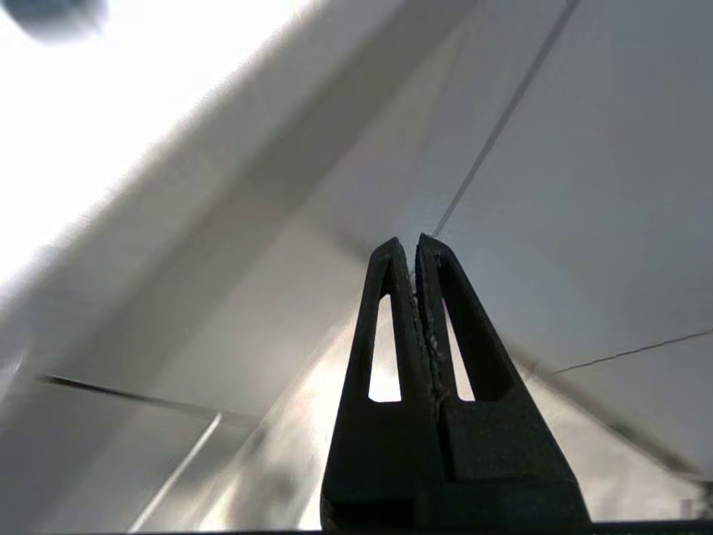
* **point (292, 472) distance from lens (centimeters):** 87
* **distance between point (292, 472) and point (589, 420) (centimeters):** 59
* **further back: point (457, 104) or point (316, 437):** point (316, 437)
